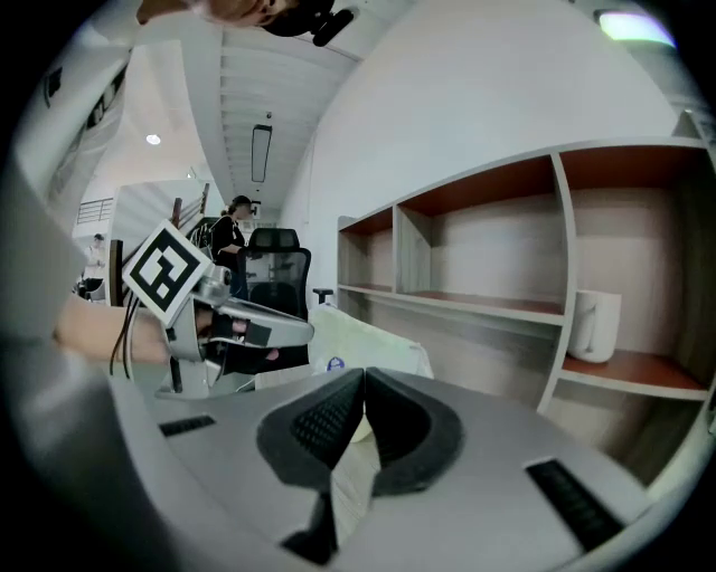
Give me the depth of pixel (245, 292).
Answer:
97.0 cm.
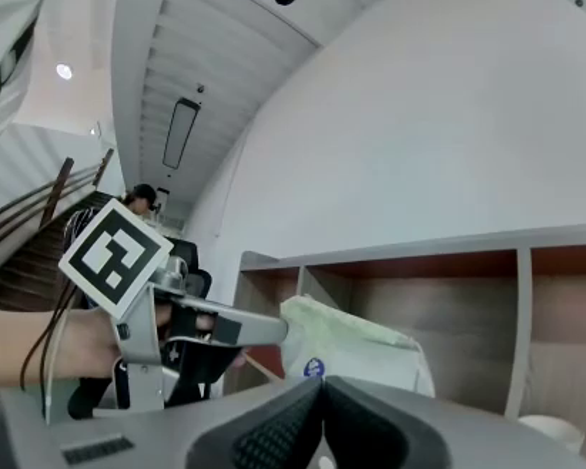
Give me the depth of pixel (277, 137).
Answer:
115.7 cm.
